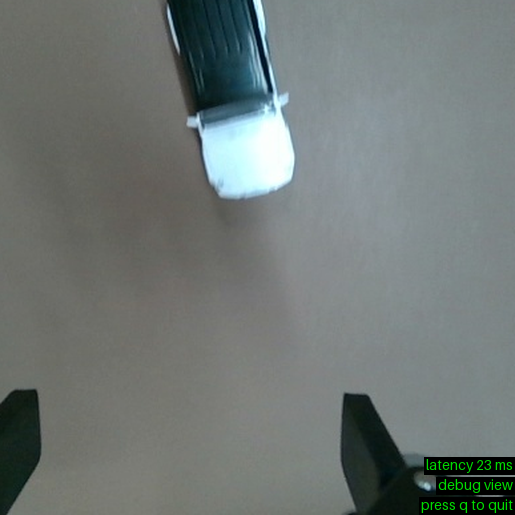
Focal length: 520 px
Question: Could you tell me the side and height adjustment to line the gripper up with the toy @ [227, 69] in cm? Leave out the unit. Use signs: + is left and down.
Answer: [-1.1, -12.4]

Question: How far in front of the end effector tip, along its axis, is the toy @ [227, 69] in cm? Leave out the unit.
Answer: 11.9

